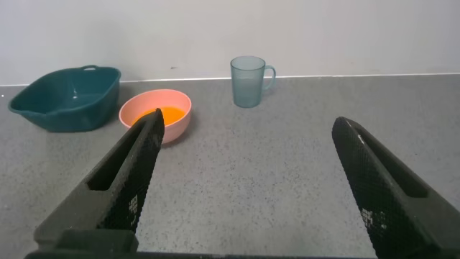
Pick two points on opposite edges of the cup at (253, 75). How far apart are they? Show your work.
True size: about 12.4 cm
Edges: (253, 57), (253, 106)
Size in the image = 106 - 57 = 49 px
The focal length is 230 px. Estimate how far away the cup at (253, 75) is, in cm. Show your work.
Depth = focal length * true size / size in the image = 230 * 12.4 / 49 = 58.2 cm
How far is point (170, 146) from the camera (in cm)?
50.1
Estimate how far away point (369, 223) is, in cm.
8.9
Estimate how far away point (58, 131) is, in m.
0.54
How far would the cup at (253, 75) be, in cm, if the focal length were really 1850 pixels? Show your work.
Depth = focal length * true size / size in the image = 1850 * 12.4 / 49 = 468.2 cm
